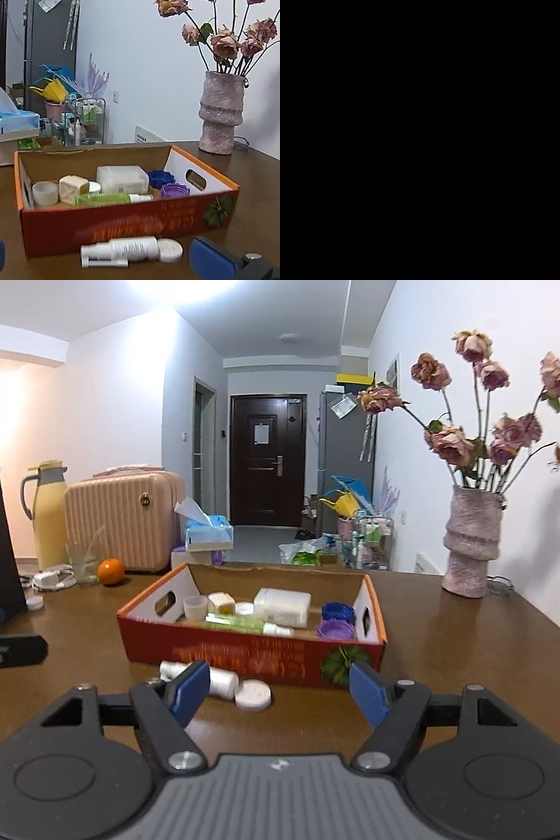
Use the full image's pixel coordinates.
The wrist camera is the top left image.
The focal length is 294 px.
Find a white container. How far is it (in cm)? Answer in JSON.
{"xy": [122, 179], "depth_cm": 51.7}
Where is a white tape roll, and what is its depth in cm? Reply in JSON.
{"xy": [45, 193], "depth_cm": 47.5}
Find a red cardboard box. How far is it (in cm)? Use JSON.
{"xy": [123, 224], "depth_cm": 37.1}
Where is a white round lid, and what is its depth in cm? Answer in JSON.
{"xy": [169, 250], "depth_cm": 37.0}
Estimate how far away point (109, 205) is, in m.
0.353
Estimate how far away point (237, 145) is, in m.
0.909
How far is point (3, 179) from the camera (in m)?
0.574
